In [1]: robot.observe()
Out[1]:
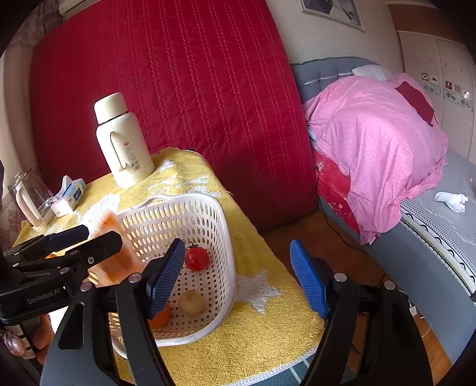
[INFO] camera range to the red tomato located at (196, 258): 19.6cm.
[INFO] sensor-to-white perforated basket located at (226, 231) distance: 15.3cm.
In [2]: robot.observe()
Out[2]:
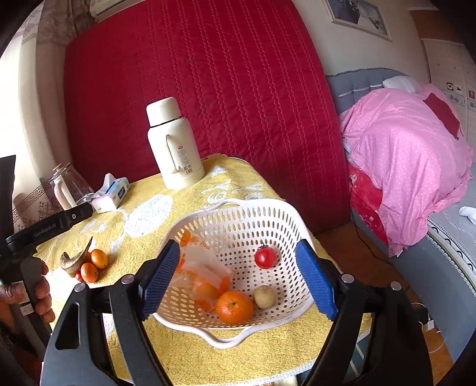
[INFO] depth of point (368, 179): 88.6cm.
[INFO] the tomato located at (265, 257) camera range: 21.9cm.
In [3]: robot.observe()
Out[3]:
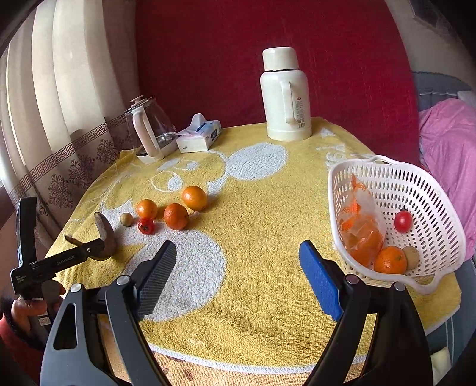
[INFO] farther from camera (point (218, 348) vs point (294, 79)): Point (294, 79).
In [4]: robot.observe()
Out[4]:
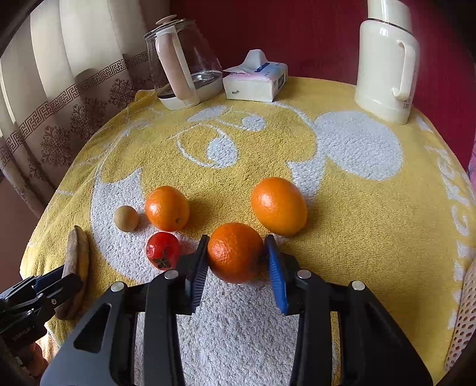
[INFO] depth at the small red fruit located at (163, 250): 11.9cm.
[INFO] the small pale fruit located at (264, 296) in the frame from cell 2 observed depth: 17.2cm.
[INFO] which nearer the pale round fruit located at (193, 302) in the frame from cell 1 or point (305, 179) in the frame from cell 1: The pale round fruit located at (193, 302) in the frame from cell 1.
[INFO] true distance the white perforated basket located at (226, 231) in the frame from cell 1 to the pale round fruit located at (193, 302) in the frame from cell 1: 7.9cm.
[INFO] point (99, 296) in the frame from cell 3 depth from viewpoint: 6.1cm.
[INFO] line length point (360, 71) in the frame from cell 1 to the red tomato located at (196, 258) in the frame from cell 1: 190.2cm.
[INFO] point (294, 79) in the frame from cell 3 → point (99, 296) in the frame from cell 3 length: 46.9cm.
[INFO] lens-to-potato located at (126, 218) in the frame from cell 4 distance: 14.8cm.
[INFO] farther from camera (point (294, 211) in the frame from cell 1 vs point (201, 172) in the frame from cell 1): Point (294, 211) in the frame from cell 1.
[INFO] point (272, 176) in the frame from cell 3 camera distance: 32.6cm.
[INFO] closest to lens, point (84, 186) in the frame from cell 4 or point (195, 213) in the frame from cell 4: Point (195, 213) in the frame from cell 4.
